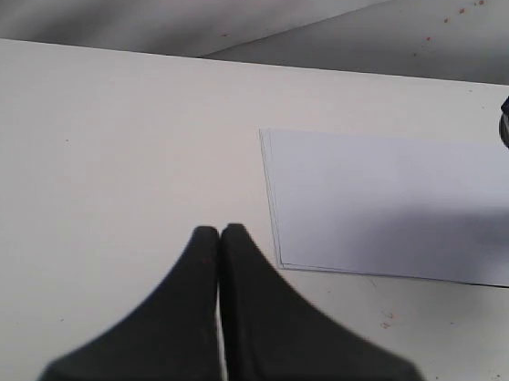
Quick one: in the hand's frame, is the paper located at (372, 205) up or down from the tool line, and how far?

The gripper should go 11.9 cm down.

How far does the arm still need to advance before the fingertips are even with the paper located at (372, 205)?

27.6 cm from the fingertips.

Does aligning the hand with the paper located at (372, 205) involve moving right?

Yes.

